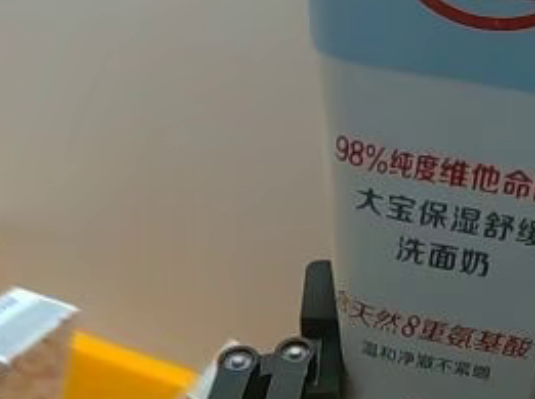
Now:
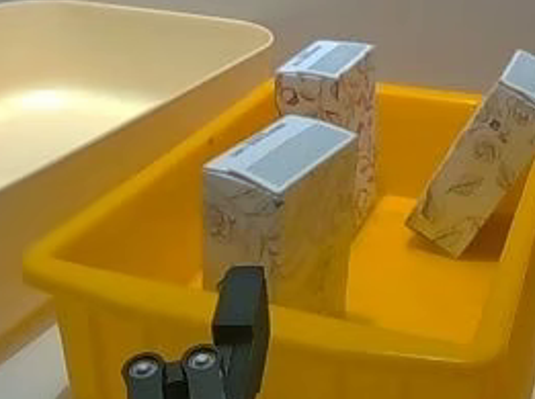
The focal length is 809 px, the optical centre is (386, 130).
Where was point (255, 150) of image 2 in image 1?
out of view
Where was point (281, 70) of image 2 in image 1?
out of view
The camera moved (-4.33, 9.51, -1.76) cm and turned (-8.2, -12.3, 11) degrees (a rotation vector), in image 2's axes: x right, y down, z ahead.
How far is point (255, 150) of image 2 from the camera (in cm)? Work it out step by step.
Same point in image 1: out of view, so can't triangulate
Depth by eye: about 30.5 cm
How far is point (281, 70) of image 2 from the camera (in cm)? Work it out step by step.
Same point in image 1: out of view, so can't triangulate
Depth by eye: about 40.6 cm
